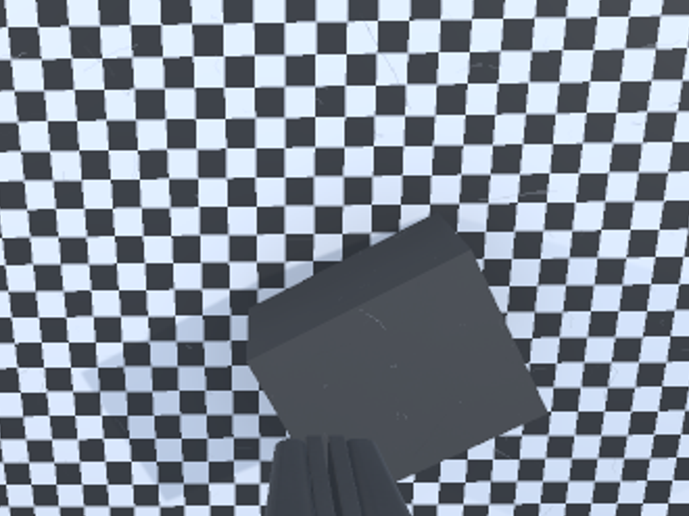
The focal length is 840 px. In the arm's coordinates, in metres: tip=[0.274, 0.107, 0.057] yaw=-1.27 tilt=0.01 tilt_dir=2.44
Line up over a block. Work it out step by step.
Block: pixel (395, 352)
Where the gripper would land: (290, 221)
Offset right in the image ~ 0.028 m
Offset up in the image ~ -0.025 m
Image right, in the arm's axes = (cos(yaw), sin(yaw)) = (cos(-1.27), sin(-1.27)) = (0.296, -0.955)
Image up, in the arm's axes = (-sin(yaw), cos(yaw)) = (0.955, 0.296)
Move = offset right * image right + offset up * image up = 0.028 * (0.296, -0.955) + (-0.025) * (0.955, 0.296) = (-0.016, -0.034) m
New position = tip + move = (0.274, 0.107) + (-0.016, -0.034) = (0.258, 0.073) m
Length of the move = sqrt((-0.016)**2 + (-0.034)**2) = 0.038 m
Already lined up (within 0.02 m)? 0.038 >= 0.02, so no
